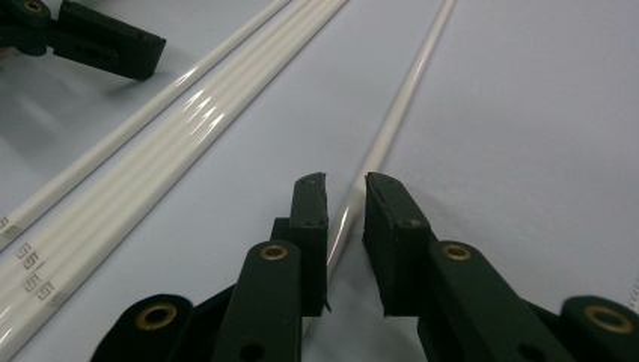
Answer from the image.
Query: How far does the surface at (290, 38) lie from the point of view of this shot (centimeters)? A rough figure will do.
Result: Approximately 16 cm
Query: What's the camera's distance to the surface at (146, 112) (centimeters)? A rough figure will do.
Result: Approximately 15 cm
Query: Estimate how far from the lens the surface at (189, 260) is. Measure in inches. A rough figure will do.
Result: Approximately 5 in
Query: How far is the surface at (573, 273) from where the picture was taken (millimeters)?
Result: Approximately 97 mm
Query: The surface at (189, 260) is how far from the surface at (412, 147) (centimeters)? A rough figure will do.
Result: Approximately 9 cm
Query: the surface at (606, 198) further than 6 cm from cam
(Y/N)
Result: Y
